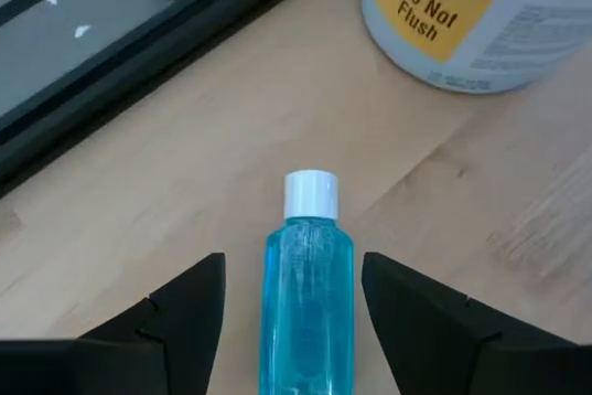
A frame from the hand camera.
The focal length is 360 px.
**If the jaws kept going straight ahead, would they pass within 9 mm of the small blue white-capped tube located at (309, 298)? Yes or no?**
No.

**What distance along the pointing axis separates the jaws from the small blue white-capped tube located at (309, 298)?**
13 mm from the fingertips.

